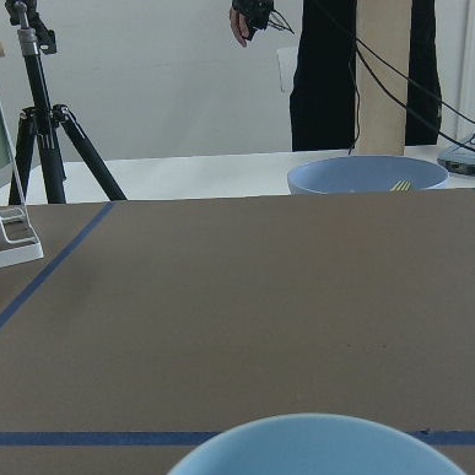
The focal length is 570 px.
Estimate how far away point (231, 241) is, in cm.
51.5
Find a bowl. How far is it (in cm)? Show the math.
Position in the image: (340, 174)
Edge pixels: (287, 176), (445, 170)
Apparent span = √((445 − 287)² + (176 − 170)²) = 158 px
Actual span ≈ 19.8 cm
Distance = focal length × actual span / apparent span = 570 × 19.8 / 158 = 71.4 cm
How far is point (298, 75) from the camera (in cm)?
151.2
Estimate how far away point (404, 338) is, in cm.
35.0
